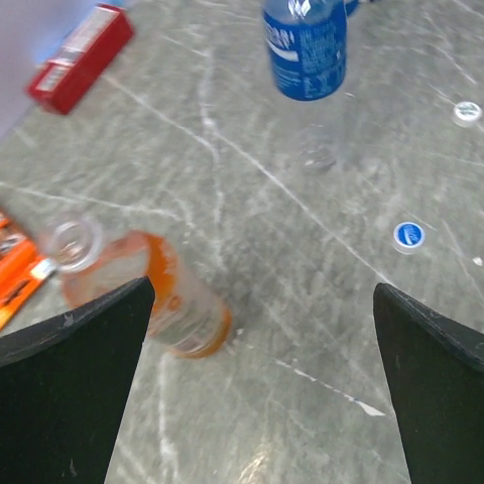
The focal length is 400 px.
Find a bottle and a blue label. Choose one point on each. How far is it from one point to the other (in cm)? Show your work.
Bottle: pixel (304, 29), depth ≈ 27.6 cm
Blue label: pixel (306, 52), depth ≈ 28.8 cm
Difference across the image ≈ 1.1 cm
Depth difference = 28.8 - 27.6 = 1.2 cm
Total distance = √(difference across the image² + depth difference²) = √(1.1² + 1.2²) = 1.6 cm
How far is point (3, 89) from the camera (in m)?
0.553
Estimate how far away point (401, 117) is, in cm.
47.9
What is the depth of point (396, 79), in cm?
50.8
